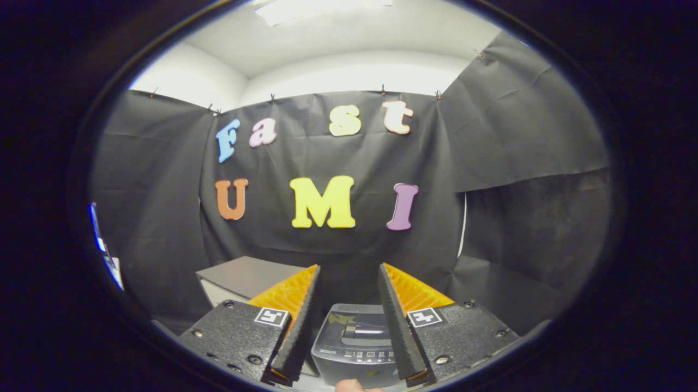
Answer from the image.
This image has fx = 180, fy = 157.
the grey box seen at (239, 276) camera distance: 428 millimeters
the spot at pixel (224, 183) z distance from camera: 931 millimeters
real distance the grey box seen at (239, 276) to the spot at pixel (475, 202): 1013 millimeters
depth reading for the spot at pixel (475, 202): 678 millimeters
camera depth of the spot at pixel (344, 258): 923 millimeters
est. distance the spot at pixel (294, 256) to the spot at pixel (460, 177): 1006 millimeters
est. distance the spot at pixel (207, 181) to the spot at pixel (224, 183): 186 millimeters
